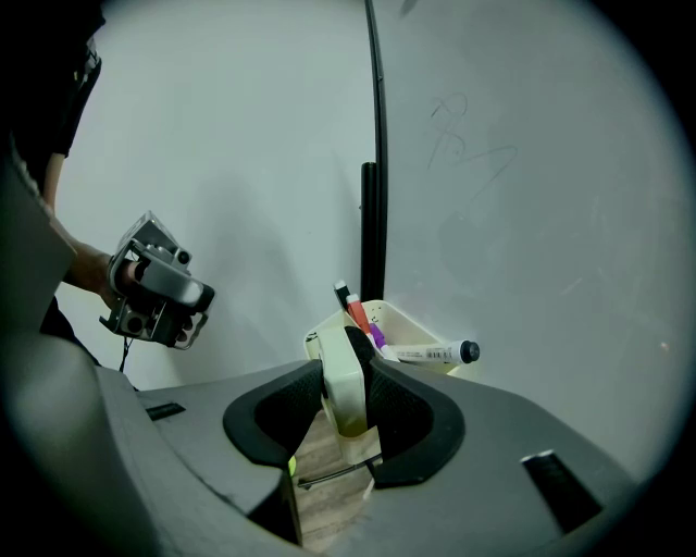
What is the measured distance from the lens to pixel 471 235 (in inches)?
3.50

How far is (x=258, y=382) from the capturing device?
2.59 inches

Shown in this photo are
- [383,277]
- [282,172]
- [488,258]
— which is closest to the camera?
[488,258]

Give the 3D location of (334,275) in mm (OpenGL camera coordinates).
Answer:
(-59, 11, -705)

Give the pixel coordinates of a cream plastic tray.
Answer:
[405, 331]

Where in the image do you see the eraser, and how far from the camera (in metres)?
[339,393], 0.092 metres

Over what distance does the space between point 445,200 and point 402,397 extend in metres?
0.127

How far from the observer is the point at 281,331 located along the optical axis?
657mm

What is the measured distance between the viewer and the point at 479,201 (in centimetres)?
7.9

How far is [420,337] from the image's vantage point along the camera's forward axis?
14.1 cm

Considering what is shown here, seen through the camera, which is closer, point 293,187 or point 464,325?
point 464,325

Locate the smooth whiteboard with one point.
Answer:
(522,197)

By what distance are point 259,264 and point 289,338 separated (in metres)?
0.350

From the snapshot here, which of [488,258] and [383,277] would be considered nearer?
[488,258]

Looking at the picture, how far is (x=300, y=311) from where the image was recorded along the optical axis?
67.7 centimetres

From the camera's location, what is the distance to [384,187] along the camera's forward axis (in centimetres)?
16.4

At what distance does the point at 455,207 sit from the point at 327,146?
662 millimetres

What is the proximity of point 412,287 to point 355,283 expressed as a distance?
618mm

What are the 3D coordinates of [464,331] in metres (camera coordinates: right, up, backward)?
(0.082, -0.037, -0.099)

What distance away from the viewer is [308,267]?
64.2cm
